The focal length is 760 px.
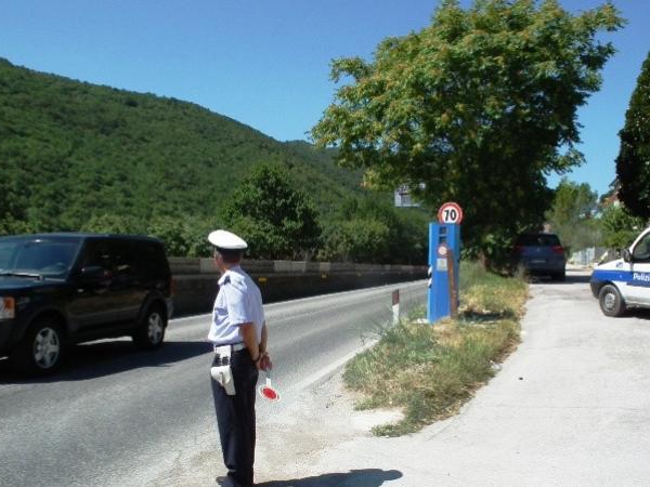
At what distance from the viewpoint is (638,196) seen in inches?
735

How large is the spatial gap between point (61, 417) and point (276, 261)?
66.4 feet

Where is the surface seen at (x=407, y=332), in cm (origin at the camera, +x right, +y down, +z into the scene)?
(106, 115, 988)

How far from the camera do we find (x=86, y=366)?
1018 centimetres

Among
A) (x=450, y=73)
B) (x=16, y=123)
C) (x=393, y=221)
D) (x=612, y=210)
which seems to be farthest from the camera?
(x=393, y=221)

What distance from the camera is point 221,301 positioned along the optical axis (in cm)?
481

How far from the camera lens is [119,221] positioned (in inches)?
1054

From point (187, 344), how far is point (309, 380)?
3.86 metres

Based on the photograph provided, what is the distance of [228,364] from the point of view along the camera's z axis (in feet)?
15.5

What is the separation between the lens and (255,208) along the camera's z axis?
56428 millimetres

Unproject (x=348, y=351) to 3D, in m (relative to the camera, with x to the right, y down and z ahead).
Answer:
(0.37, 1.70, 12.09)

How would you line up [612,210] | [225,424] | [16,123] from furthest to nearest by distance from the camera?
[16,123] > [612,210] > [225,424]

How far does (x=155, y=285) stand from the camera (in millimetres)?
12078

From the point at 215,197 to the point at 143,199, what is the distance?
9883 mm

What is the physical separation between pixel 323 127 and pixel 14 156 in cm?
4133

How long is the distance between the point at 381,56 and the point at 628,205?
7.74m

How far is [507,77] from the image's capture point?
1543 centimetres

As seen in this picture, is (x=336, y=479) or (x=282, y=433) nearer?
(x=336, y=479)

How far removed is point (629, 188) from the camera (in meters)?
18.8

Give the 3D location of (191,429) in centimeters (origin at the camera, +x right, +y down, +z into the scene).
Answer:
(-124, 172, 702)

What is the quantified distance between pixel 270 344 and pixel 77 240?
12.4ft

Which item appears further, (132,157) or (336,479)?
(132,157)

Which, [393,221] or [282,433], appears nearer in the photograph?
[282,433]
